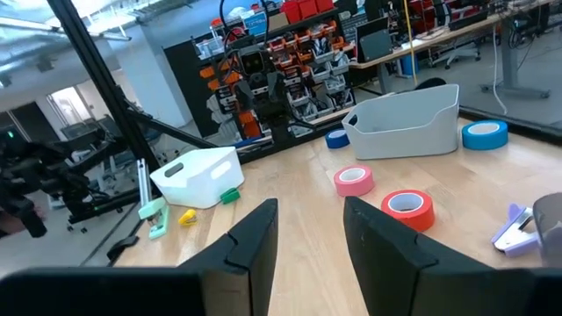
### Judged from the camera's view, is the sentence 'the pink roll near (x=354, y=181) is not on the gripper's right' true or false?
A: false
B: true
A: false

### Would turning the camera right swing it toward or away from the grey bin near (x=422, y=130)?
A: toward
B: away from
A: toward

